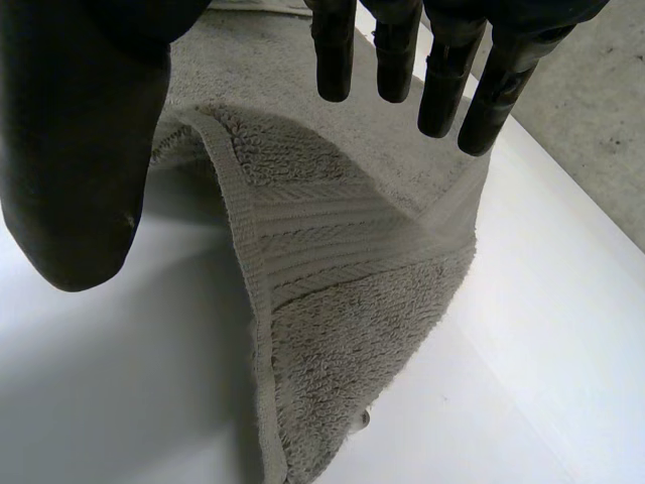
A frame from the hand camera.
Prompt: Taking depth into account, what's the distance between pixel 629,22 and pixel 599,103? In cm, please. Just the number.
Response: 10.8

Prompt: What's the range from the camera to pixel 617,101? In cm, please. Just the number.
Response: 58.5

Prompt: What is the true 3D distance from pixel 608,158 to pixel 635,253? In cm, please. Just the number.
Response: 15.0

